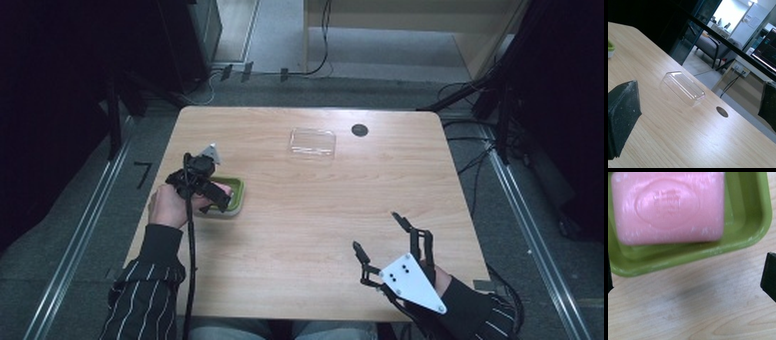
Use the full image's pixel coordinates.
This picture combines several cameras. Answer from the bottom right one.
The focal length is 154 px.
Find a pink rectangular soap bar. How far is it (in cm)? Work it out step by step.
Pixel: (669, 205)
Edges: (613, 208), (723, 208)
Span in the image = 723 - 613 = 110 px
Real span ≈ 7.4 cm
Depth = focal length · real span / span in the image = 154 · 7.4 / 110 = 10.4 cm
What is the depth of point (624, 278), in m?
0.160
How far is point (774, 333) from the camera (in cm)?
16.5
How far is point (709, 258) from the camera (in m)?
0.150
